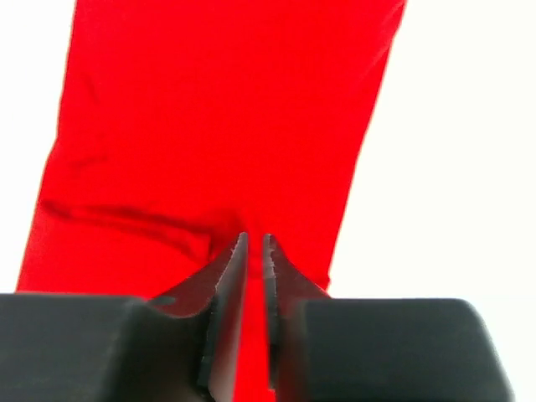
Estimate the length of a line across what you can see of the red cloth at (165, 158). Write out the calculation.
True size: about 20.4 cm
Edge pixels: (59, 129), (344, 207)
Apparent size = sqrt((344 - 59)^2 + (207 - 129)^2) = 295 px
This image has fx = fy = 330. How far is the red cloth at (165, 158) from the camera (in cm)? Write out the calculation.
Distance = focal length * true size / apparent size = 330 * 20.4 / 295 = 22.8 cm
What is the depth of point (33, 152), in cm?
22.3
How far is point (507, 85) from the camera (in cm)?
24.7
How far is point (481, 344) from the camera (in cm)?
3.0
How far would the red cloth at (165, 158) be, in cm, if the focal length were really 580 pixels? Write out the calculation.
Distance = focal length * true size / apparent size = 580 * 20.4 / 295 = 40.1 cm
